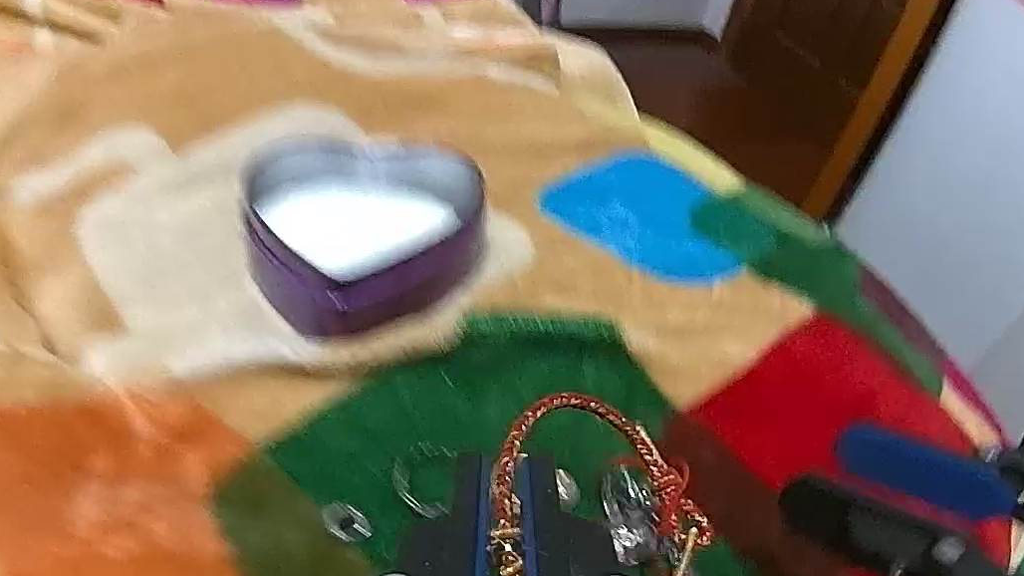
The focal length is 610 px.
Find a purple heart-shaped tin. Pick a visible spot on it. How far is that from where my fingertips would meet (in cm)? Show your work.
Where the fingertips would meet: pixel (506, 477), depth ≈ 13.1 cm
Purple heart-shaped tin: pixel (360, 234), depth ≈ 23.7 cm
Forward = object depth - fingertip depth = 23.7 - 13.1 = 10.6 cm
Right of the fingertips ≈ -5.8 cm
Down from the fingertips ≈ -6.8 cm
Distance = √(forward² + right² + down²) = √(10.6² + (-5.8)² + (-6.8)²) = 13.9 cm
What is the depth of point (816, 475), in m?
0.138
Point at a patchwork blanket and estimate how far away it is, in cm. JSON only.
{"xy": [61, 441], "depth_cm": 15.0}
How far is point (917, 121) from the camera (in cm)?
94.7
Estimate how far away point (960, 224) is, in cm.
92.1
